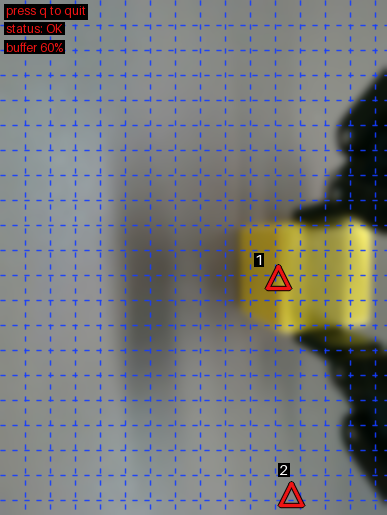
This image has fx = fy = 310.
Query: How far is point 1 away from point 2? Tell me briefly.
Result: The 3D distance between point 1 and point 2 comes to 6.5 inches.
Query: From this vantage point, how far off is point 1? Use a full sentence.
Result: The distance from the camera to point 1 comes out to 5.6 inches.
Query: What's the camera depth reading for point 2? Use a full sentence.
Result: From the viewpoint of this photo, point 2 is 8.1 inches away.
